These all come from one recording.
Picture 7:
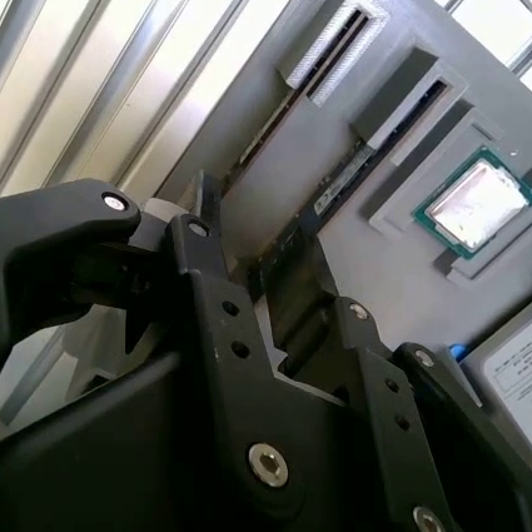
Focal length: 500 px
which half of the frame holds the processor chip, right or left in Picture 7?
right

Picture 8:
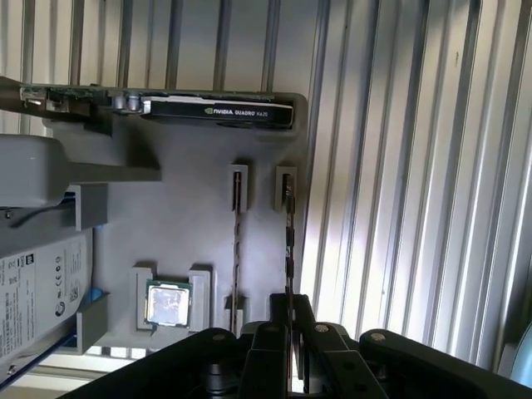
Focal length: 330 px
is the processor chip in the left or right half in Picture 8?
left

